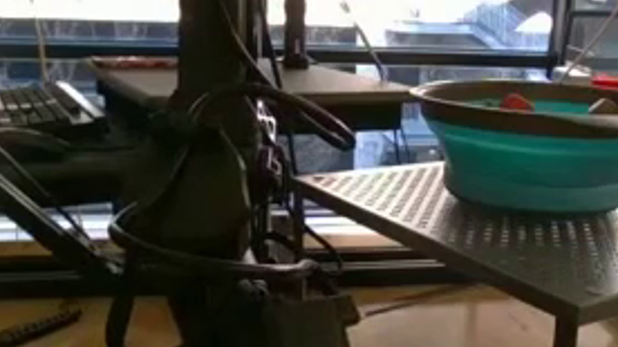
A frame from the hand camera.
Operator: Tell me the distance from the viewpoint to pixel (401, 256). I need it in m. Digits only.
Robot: 0.792
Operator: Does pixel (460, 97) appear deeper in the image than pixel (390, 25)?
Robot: no
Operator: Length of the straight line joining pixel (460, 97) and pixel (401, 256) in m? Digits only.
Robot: 0.239
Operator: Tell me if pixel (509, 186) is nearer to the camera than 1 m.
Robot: yes
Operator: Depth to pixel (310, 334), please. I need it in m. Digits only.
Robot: 0.356
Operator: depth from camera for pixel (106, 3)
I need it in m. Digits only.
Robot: 3.439
